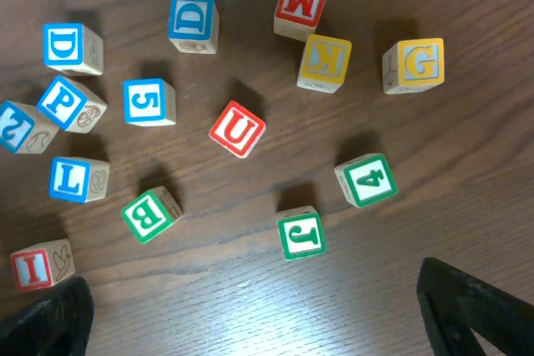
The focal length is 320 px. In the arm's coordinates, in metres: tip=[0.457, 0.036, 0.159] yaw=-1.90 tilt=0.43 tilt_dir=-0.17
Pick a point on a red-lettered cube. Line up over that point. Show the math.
Red-lettered cube: at (237, 131)
Where the gripper would land: (259, 220)
Gap right in the image ~ -0.014 m
Gap up in the image ~ 0.067 m
Image right, in the arm's axes = (cos(yaw), sin(yaw)) = (cos(-1.90), sin(-1.90)) = (-0.323, -0.946)
Image up, in the arm's axes = (-sin(yaw), cos(yaw)) = (0.946, -0.323)
Move = gap right * image right + gap up * image up = -0.014 * (-0.323, -0.946) + 0.067 * (0.946, -0.323) = (0.068, -0.008) m
Goal = tip + move = (0.457, 0.036) + (0.068, -0.008) = (0.525, 0.028) m
Length of the move = sqrt(0.068**2 + (-0.008)**2) = 0.068 m
Lined up already (within 0.02 m)? 0.068 >= 0.02, so no
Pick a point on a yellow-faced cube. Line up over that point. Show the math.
Yellow-faced cube: at (413, 59)
Where the gripper would land: (259, 220)
Gap right in the image ~ 0.105 m
Gap up in the image ~ 0.114 m
Image right, in the arm's axes = (cos(yaw), sin(yaw)) = (cos(-1.90), sin(-1.90)) = (-0.323, -0.946)
Image up, in the arm's axes = (-sin(yaw), cos(yaw)) = (0.946, -0.323)
Move = gap right * image right + gap up * image up = 0.105 * (-0.323, -0.946) + 0.114 * (0.946, -0.323) = (0.074, -0.136) m
Goal = tip + move = (0.457, 0.036) + (0.074, -0.136) = (0.531, -0.100) m
Length of the move = sqrt(0.074**2 + (-0.136)**2) = 0.155 m
Lined up already (within 0.02 m)? 0.155 >= 0.02, so no
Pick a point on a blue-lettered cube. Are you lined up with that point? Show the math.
Blue-lettered cube: at (71, 105)
Where the gripper would land: (259, 220)
Gap right in the image ~ -0.137 m
Gap up in the image ~ 0.088 m
Image right, in the arm's axes = (cos(yaw), sin(yaw)) = (cos(-1.90), sin(-1.90)) = (-0.323, -0.946)
Image up, in the arm's axes = (-sin(yaw), cos(yaw)) = (0.946, -0.323)
Move = gap right * image right + gap up * image up = -0.137 * (-0.323, -0.946) + 0.088 * (0.946, -0.323) = (0.127, 0.101) m
Goal = tip + move = (0.457, 0.036) + (0.127, 0.101) = (0.584, 0.137) m
Length of the move = sqrt(0.127**2 + 0.101**2) = 0.162 m
Lined up (within 0.02 m)? 0.162 >= 0.02, so no
